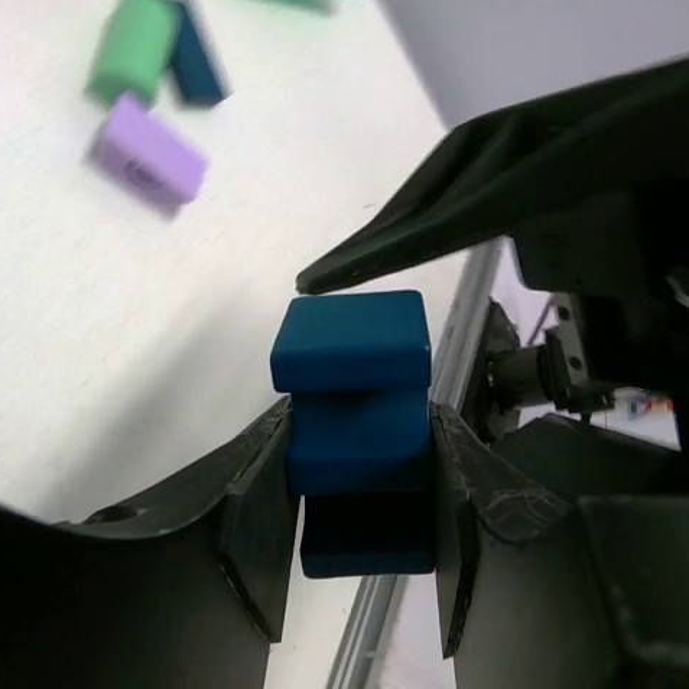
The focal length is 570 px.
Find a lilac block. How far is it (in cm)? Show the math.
Pixel: (139, 150)
Edge pixels: (127, 182), (170, 132)
Span in pixels = √((170 − 127)² + (182 − 132)²) = 66 px
Physical span ≈ 3.4 cm
Depth = focal length × physical span ÷ span in pixels = 570 × 3.4 ÷ 66 = 29.4 cm
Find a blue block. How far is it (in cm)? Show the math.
Pixel: (341, 341)
Edge pixels: (275, 345), (428, 338)
Span in pixels = √((428 − 275)² + (345 − 338)²) = 153 px
Physical span ≈ 3.1 cm
Depth = focal length × physical span ÷ span in pixels = 570 × 3.1 ÷ 153 = 11.5 cm
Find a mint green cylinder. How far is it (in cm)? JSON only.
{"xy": [135, 49], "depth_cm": 28.3}
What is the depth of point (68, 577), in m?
0.044
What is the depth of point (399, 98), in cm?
57.5
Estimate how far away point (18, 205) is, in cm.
24.6
